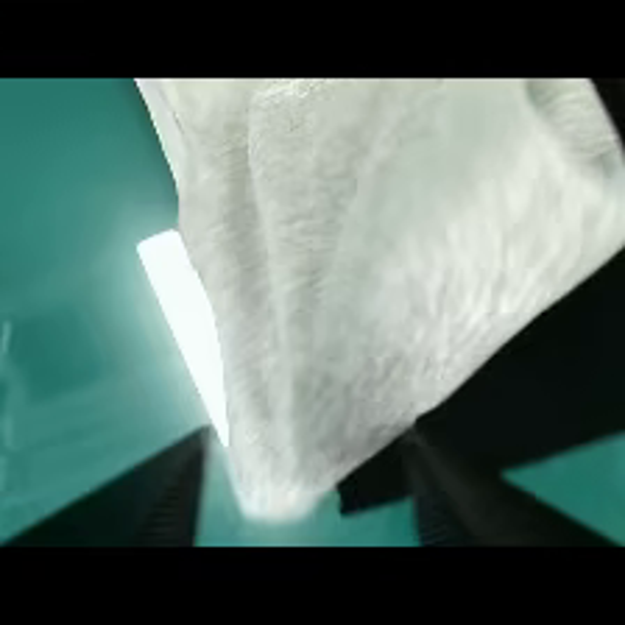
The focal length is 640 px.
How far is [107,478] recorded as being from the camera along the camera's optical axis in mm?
364

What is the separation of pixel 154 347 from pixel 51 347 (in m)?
0.06

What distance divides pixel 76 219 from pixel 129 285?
44 millimetres

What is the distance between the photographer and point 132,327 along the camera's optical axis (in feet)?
1.12

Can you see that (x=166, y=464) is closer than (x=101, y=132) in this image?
Yes

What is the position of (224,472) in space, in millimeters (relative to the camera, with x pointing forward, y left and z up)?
(346, 25, -68)

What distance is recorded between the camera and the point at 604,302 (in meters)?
0.29

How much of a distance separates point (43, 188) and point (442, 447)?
0.873 feet

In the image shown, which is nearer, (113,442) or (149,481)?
(149,481)

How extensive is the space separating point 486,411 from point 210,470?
14.7 cm

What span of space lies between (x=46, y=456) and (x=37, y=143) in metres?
0.17

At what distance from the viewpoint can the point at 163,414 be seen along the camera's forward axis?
0.35 m

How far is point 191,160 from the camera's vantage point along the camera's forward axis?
0.980 feet

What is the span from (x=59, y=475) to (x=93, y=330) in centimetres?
9.0

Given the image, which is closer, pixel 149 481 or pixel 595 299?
pixel 149 481

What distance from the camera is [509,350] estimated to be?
302 millimetres

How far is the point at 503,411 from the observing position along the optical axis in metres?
0.31

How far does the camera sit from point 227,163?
0.29 meters

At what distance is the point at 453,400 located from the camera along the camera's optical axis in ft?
1.03

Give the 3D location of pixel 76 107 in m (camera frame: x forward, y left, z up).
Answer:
(0.322, 0.098, 0.120)

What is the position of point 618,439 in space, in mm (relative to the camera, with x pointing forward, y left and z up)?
(301, -163, -43)
